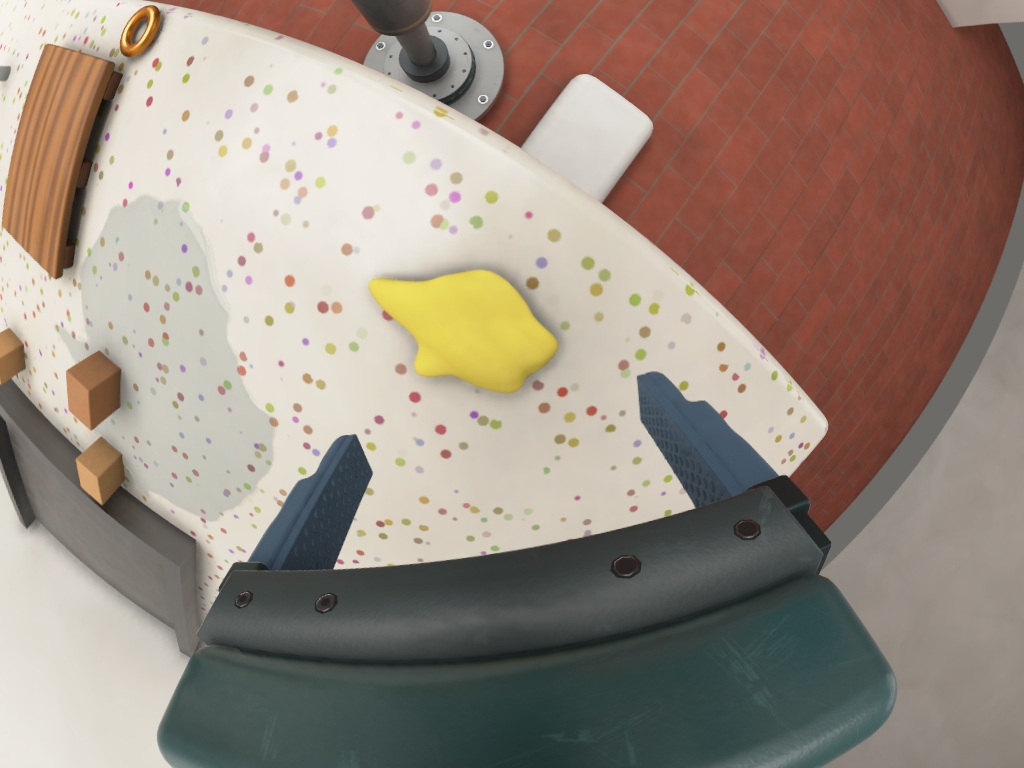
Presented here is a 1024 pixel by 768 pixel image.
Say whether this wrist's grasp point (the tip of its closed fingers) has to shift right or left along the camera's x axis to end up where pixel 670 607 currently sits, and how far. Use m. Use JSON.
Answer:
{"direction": "right", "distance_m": 0.027}

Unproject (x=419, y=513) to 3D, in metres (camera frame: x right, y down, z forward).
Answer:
(-0.079, 0.111, 0.325)

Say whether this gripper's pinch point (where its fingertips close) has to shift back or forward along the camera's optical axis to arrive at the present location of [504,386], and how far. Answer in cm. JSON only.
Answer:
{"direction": "forward", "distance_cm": 9.9}

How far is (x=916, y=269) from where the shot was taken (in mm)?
1088

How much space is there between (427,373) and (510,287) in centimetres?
7.4

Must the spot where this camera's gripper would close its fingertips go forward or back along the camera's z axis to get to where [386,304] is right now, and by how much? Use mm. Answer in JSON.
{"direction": "forward", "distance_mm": 83}

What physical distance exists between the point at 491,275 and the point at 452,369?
0.06 meters

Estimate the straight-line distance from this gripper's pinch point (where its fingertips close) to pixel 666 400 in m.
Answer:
0.06

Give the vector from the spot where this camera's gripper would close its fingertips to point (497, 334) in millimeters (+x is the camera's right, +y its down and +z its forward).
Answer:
(-3, -46, 86)

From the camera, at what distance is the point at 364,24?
0.74m

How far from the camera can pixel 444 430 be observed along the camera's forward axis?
290 mm

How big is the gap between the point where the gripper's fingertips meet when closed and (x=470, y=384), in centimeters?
12.6

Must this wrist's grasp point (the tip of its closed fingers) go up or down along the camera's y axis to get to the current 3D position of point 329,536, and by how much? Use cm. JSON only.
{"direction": "down", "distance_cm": 3.1}

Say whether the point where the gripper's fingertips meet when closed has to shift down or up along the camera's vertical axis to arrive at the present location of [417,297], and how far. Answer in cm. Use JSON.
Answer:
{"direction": "up", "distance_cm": 6.7}

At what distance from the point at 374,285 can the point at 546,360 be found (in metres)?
0.12

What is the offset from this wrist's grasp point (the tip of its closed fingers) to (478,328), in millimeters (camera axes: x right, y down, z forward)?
(-14, -50, 83)

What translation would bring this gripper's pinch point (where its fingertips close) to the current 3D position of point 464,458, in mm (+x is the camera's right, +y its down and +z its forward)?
(-31, 40, 150)

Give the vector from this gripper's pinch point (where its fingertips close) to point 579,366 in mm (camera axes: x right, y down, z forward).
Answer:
(52, -29, 120)

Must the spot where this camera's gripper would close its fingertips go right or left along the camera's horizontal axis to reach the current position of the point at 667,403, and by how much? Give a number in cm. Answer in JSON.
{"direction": "right", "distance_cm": 5.5}

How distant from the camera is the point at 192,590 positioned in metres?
0.38
